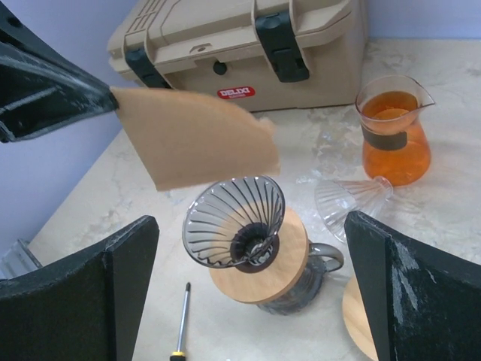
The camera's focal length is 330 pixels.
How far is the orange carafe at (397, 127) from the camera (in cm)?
43.3
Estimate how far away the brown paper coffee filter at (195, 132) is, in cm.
23.7
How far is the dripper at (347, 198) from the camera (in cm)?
46.1
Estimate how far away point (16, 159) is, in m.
0.698
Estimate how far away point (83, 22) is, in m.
0.713
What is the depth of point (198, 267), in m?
0.519
